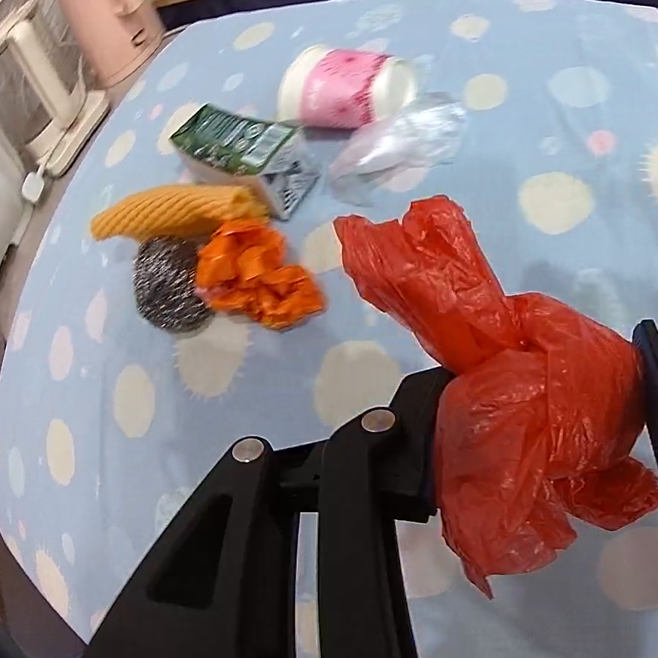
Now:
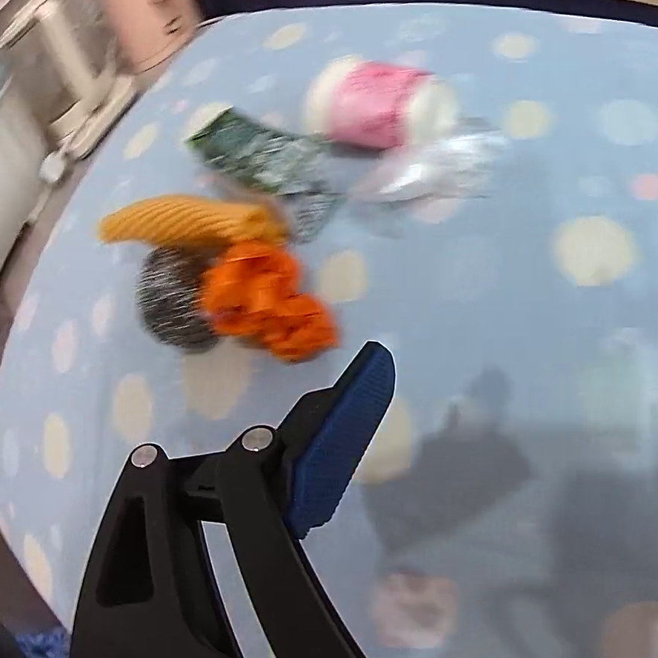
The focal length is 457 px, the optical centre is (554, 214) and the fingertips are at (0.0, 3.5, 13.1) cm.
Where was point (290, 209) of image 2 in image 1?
[272, 188]
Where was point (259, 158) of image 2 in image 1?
[240, 144]
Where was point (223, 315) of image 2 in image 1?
[216, 291]
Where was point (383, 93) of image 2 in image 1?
[352, 76]
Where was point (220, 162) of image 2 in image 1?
[202, 153]
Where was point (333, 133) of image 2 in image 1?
[306, 117]
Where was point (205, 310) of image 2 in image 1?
[199, 288]
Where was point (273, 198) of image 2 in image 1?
[256, 178]
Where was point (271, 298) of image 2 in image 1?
[260, 268]
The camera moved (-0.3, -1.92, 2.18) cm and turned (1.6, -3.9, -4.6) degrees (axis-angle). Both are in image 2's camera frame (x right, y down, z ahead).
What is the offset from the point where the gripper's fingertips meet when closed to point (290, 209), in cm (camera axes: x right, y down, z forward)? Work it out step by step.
In image 1: (272, 188)
Lens distortion: too large to triangulate
Estimated depth ~ 23.2 cm
Right of the camera ~ -15.2 cm
Down from the camera ~ -0.3 cm
Offset = (right, down, depth) - fingertips = (-15.2, -0.3, 23.2) - (0.0, 3.5, 13.1) = (-15.2, -3.8, 10.1) cm
Between the fingers? no
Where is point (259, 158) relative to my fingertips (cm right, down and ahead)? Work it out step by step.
In image 1: (240, 144)
Lens distortion: too large to triangulate
Estimated depth ~ 22.9 cm
Right of the camera ~ -17.5 cm
Down from the camera ~ -3.3 cm
Offset = (right, down, depth) - fingertips = (-17.5, -3.3, 22.9) - (0.0, 3.5, 13.1) = (-17.5, -6.8, 9.8) cm
Between the fingers? no
